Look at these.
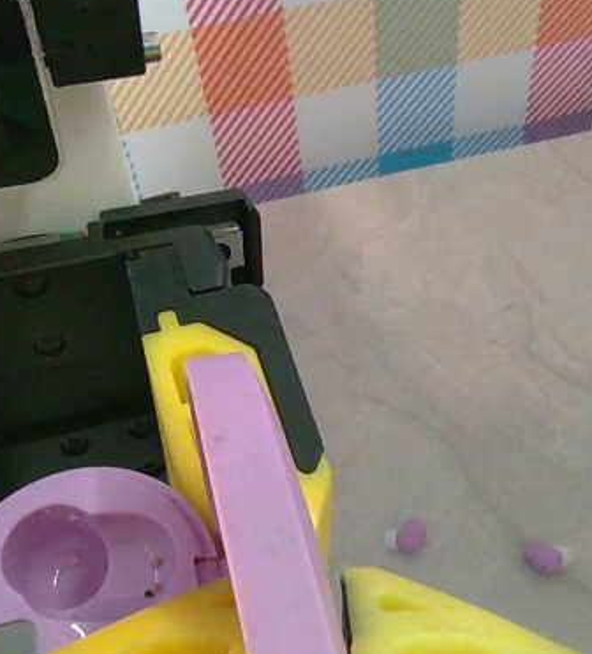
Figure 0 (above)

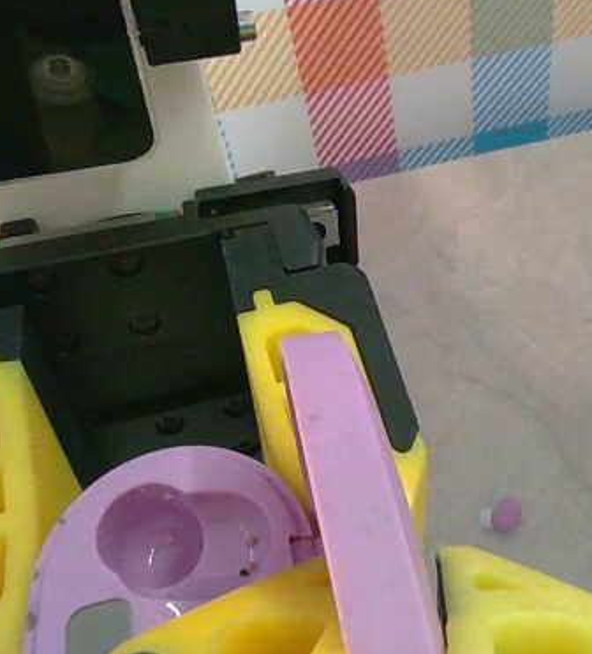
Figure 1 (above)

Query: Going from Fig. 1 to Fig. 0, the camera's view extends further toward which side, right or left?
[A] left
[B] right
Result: [B] right
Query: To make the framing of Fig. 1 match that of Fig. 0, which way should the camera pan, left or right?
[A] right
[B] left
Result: [A] right
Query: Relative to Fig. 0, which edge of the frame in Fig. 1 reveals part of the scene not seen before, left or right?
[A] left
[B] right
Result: [A] left
